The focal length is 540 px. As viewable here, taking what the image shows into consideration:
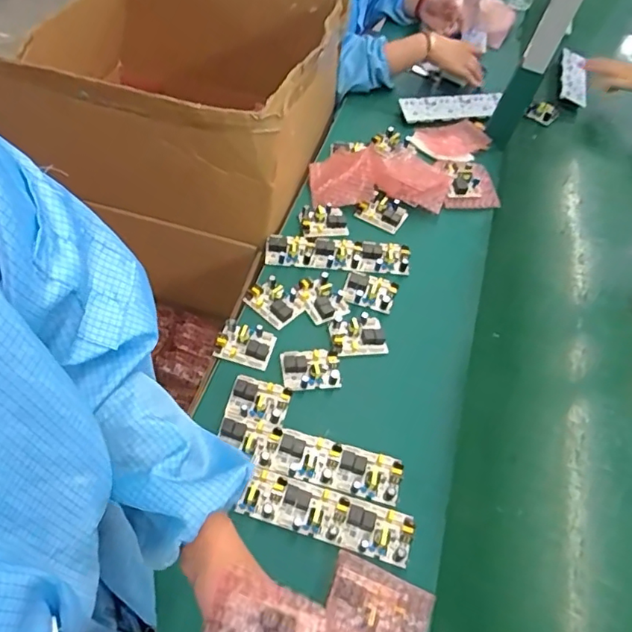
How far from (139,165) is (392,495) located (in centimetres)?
65.8

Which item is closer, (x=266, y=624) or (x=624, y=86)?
(x=266, y=624)

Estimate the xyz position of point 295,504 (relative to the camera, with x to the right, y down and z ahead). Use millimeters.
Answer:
(-27, 236, 661)

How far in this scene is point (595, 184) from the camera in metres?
1.339

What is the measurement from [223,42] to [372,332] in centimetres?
85.8

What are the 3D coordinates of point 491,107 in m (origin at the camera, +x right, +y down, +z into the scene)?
(0.396, -0.478, 1.347)

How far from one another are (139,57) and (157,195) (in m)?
0.630

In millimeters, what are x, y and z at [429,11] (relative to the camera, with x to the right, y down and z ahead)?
(287, -798, 1524)

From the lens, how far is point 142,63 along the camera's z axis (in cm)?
136.7

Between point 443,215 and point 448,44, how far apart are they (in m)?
0.507

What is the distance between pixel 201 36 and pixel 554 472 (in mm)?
1177

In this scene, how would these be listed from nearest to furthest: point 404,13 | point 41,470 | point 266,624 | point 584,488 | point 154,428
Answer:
point 41,470 → point 266,624 → point 154,428 → point 584,488 → point 404,13

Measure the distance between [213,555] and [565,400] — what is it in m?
0.657

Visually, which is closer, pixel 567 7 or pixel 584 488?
pixel 584 488

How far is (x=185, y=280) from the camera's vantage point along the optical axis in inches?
40.93

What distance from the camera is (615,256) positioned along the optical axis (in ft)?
4.516

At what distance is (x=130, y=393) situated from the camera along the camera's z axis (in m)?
0.398

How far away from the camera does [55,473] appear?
0.301 metres

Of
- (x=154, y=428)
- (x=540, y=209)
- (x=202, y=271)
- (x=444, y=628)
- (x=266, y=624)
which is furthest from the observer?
(x=540, y=209)

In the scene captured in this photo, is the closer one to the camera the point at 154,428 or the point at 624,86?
the point at 154,428

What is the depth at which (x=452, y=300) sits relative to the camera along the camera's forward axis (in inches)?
38.24

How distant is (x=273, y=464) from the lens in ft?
2.283

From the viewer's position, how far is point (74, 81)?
807mm
